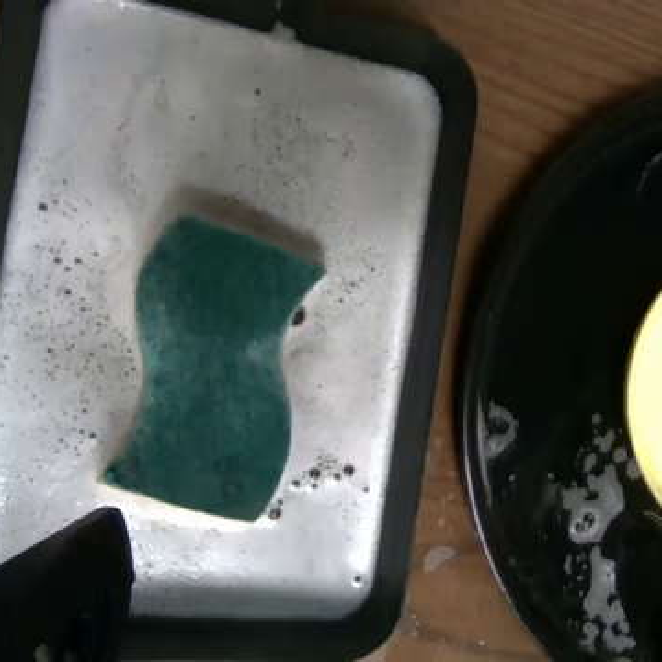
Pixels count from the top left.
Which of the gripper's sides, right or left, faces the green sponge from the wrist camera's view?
Left
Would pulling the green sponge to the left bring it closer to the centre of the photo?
No
